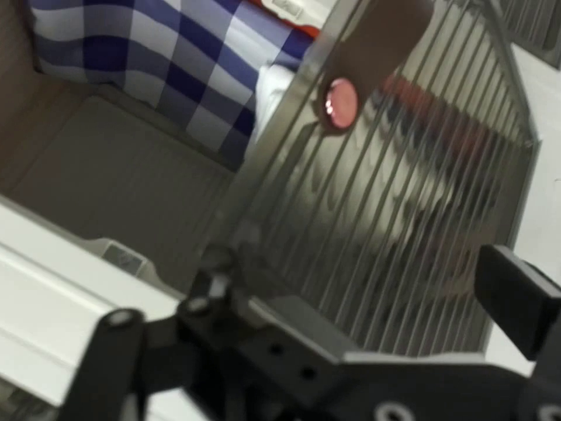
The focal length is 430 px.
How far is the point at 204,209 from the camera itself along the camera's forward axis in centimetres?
53.0

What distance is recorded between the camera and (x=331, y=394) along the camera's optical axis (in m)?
0.078

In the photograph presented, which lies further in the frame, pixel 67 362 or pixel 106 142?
pixel 106 142

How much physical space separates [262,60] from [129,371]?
1.002 feet

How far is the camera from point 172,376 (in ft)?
0.368

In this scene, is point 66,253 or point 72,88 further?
point 72,88

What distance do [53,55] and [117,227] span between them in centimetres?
19.4

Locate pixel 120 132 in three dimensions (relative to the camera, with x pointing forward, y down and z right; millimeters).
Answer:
(533, -97, -199)

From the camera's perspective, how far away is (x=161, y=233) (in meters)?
0.511

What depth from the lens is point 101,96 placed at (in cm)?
53.1

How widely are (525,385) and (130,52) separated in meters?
0.438

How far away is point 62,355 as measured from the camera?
18.8cm

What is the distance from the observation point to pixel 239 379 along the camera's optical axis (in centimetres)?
9.5

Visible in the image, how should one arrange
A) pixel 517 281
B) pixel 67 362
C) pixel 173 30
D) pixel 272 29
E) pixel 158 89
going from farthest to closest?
1. pixel 158 89
2. pixel 173 30
3. pixel 272 29
4. pixel 67 362
5. pixel 517 281

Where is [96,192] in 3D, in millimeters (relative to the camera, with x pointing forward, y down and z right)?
(506, -21, -218)

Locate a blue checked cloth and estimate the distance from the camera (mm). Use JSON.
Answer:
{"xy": [153, 52], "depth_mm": 421}

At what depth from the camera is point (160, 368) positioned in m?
0.110

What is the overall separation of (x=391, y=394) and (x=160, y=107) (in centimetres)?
47.3
